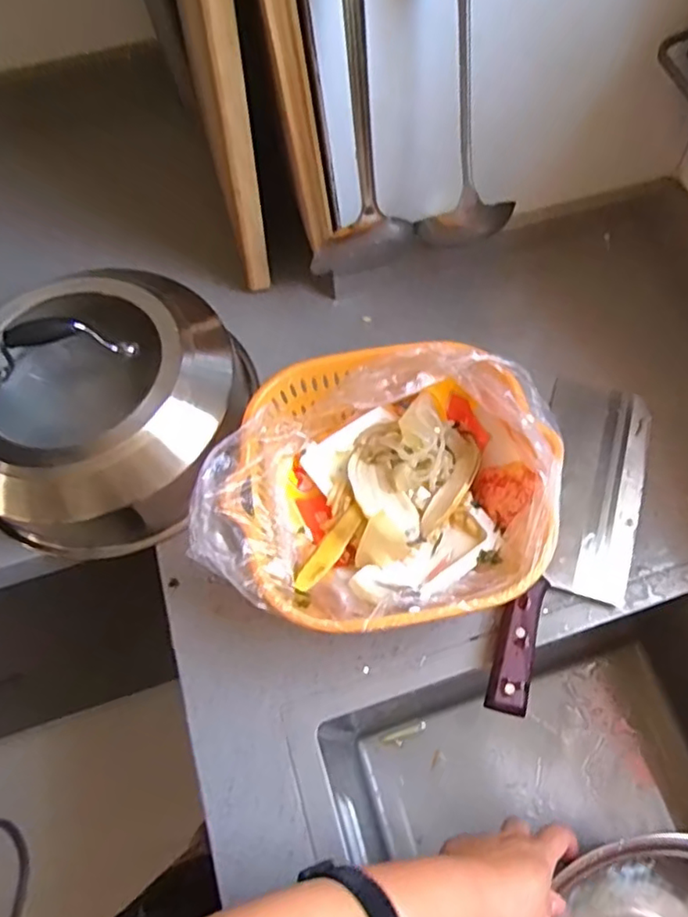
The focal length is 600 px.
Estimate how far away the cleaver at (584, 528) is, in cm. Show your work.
Endpoints: (595, 387), (520, 717)
Actual size ≈ 28.6 cm
Apparent size = √((595 - 520)² + (717 - 387)²) = 338 px
Depth = focal length × actual size / apparent size = 600 × 28.6 / 338 = 50.8 cm
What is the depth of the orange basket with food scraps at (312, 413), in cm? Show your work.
Endpoints: (193, 491), (561, 491)
Actual size ≈ 29.3 cm
Apparent size = 561 - 193 = 368 px
Depth = focal length × actual size / apparent size = 600 × 29.3 / 368 = 47.8 cm
